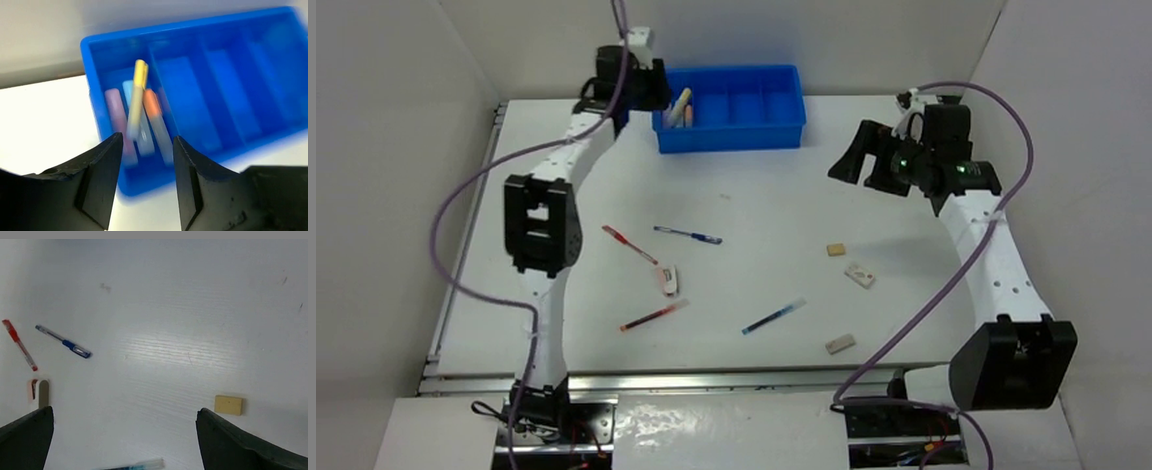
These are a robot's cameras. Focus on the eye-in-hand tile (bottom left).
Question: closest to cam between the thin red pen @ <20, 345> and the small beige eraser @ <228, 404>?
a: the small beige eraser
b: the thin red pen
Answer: a

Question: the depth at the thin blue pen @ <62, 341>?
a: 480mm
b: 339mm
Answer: a

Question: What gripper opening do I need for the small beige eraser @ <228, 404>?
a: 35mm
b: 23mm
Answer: b

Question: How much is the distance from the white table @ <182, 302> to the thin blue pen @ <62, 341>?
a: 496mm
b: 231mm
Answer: b

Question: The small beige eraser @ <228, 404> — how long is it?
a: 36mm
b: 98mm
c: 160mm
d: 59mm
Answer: a

